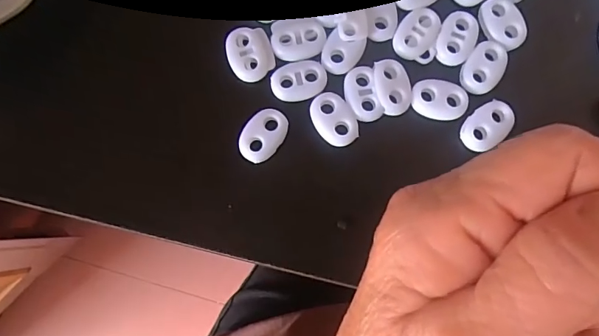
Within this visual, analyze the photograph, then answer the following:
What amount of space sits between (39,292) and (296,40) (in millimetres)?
897

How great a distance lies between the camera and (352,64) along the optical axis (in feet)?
0.60

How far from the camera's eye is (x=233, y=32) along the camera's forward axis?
0.18 metres

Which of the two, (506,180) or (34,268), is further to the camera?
(34,268)

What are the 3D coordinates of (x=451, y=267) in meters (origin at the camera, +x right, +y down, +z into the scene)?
(0.035, 0.023, 0.104)

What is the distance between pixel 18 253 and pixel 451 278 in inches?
29.45

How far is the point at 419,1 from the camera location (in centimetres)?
18.5

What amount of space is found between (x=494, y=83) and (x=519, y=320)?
0.375 ft

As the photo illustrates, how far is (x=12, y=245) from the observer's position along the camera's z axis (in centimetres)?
66.0

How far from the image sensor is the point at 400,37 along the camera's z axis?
182mm

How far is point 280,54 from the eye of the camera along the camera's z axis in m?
0.18

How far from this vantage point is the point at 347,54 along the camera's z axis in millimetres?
181

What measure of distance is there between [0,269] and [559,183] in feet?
2.53

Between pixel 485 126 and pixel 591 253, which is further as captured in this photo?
pixel 485 126

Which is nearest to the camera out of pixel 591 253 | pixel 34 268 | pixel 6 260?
pixel 591 253

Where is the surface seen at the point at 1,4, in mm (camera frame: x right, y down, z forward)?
(-112, -61, 168)

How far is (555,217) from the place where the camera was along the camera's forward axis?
0.10 meters

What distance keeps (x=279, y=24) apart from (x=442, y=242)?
0.385 feet

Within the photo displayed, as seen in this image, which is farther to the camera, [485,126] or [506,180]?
[485,126]

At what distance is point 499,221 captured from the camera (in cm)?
10.5

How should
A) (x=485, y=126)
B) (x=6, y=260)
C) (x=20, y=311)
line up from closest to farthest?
(x=485, y=126)
(x=6, y=260)
(x=20, y=311)

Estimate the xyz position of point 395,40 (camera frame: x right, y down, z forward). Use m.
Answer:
(0.039, -0.052, 0.183)

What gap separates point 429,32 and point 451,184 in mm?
92
